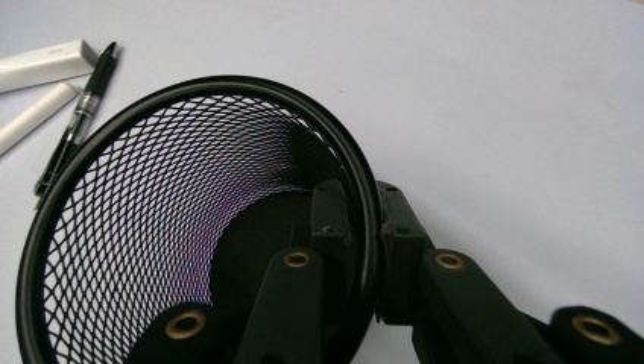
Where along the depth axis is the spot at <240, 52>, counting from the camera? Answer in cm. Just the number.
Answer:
26
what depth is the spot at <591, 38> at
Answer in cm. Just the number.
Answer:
22
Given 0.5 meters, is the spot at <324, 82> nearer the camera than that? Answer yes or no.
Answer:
yes
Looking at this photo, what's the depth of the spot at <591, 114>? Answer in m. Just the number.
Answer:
0.20
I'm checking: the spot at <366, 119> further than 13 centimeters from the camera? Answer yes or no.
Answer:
yes
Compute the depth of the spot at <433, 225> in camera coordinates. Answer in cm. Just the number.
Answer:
19
